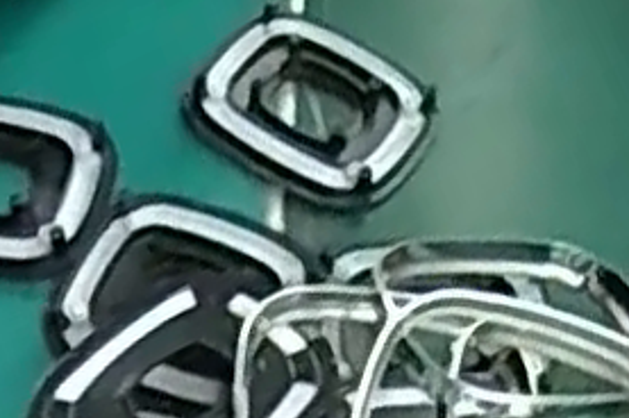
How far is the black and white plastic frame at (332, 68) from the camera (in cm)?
70.2
